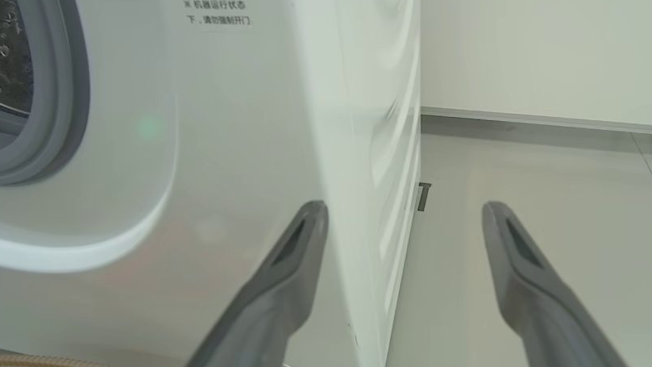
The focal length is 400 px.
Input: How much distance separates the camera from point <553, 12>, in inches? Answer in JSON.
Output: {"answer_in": 23.6}
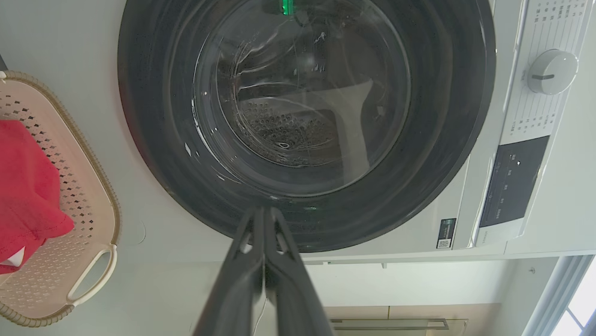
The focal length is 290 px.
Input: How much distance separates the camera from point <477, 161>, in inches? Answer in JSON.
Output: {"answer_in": 14.9}
